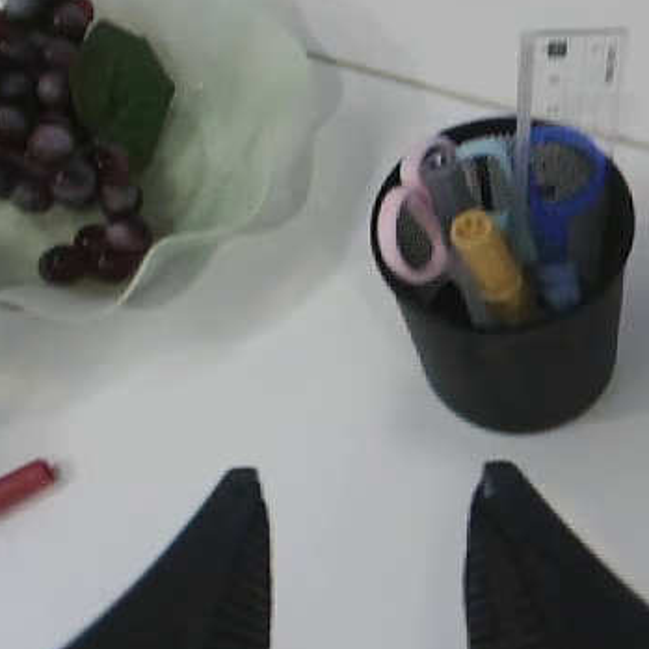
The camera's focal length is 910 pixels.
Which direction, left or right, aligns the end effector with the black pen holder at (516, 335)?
right

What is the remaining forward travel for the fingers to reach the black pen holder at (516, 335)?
14.0 centimeters

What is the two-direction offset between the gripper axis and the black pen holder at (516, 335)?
right by 4.8 centimeters, then down by 4.8 centimeters

